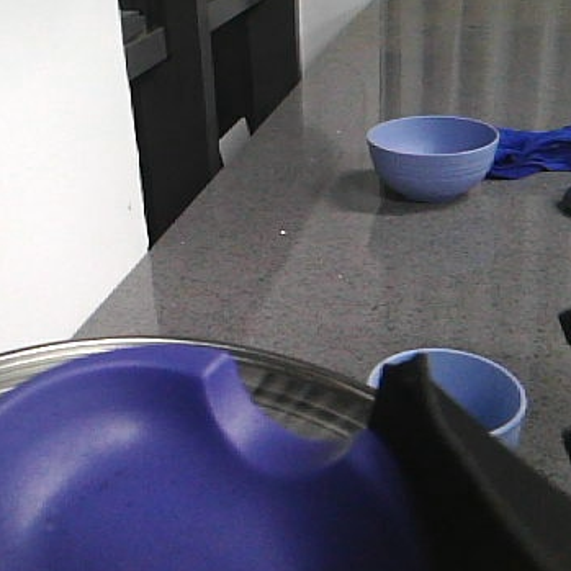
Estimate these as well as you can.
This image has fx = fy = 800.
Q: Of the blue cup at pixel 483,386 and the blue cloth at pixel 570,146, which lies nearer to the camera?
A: the blue cup
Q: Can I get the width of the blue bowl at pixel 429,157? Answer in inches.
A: 5.1 in
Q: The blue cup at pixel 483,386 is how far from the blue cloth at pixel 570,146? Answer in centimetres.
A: 62.2 cm
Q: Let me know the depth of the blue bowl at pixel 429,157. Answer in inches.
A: 34.3 in
